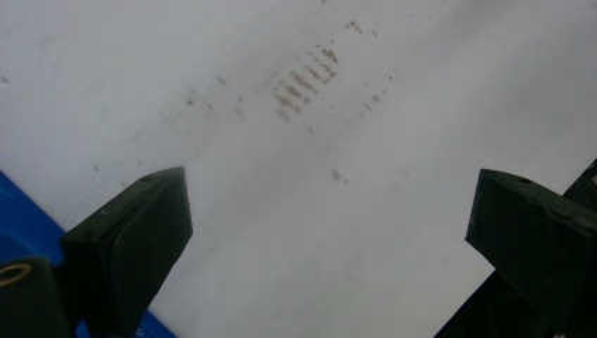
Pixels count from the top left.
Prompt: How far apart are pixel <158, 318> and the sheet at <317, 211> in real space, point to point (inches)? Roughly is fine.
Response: 6

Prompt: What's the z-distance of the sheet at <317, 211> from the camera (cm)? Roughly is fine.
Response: 26

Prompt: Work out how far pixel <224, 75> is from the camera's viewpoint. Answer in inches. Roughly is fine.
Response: 10

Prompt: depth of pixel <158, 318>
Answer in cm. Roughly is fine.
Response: 25

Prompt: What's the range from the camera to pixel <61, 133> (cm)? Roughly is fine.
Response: 25

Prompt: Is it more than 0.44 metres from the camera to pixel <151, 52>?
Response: no

